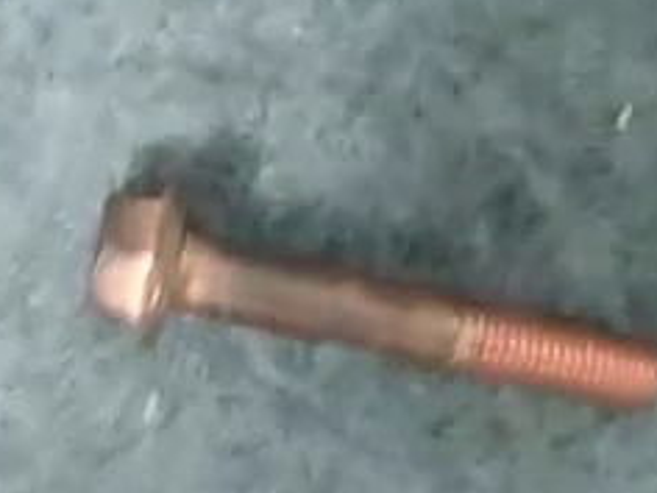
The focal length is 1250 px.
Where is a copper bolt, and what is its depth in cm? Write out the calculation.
Position in the image: (157, 268)
Endpoints: (99, 249), (551, 392)
Size in pixels = √((551 - 99)² + (392 - 249)²) = 474 px
True size ≈ 6.1 cm
Distance from the camera = focal length × true size / size in pixels = 1250 × 6.1 / 474 = 16.1 cm
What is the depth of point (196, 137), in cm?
15.5
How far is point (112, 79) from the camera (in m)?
0.151
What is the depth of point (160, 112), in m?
0.153
